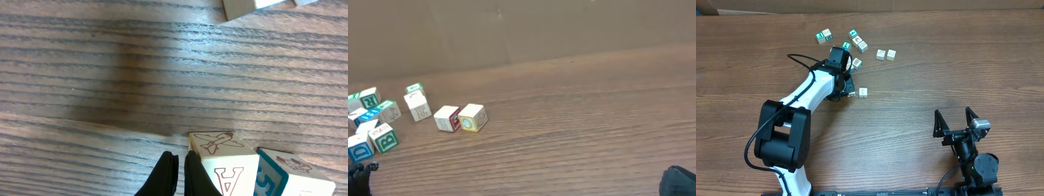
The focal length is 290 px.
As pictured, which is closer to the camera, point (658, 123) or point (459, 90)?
point (658, 123)

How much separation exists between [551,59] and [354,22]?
0.470 meters

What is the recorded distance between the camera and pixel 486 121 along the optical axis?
46.6 centimetres

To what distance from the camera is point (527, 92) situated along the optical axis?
523mm

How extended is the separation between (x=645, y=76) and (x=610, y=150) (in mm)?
191

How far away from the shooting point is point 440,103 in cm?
55.4

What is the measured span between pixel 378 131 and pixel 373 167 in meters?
0.058

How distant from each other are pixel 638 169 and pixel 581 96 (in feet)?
0.565

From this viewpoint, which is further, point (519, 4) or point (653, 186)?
point (519, 4)

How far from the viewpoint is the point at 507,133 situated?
1.410 feet

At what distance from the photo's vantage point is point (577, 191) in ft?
1.043

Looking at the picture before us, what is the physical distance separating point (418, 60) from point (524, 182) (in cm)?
47.0

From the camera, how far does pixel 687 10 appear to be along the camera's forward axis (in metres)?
0.536

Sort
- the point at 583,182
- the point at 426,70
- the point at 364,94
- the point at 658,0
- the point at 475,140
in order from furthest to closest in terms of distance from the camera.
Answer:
1. the point at 426,70
2. the point at 364,94
3. the point at 658,0
4. the point at 475,140
5. the point at 583,182

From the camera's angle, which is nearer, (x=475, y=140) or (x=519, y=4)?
(x=475, y=140)

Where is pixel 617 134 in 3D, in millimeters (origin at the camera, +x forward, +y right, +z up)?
(379, 123, -47)

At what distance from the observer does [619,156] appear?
34.6cm

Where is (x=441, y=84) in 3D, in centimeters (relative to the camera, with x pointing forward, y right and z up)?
(63.5, -17.6, 3.0)

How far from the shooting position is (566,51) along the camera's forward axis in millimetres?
618

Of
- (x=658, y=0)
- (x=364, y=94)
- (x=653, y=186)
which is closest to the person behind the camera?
(x=653, y=186)

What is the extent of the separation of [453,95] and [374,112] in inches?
5.58

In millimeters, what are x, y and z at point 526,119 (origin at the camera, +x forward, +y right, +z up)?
(451, 7, -32)

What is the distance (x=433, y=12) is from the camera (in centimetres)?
61.7
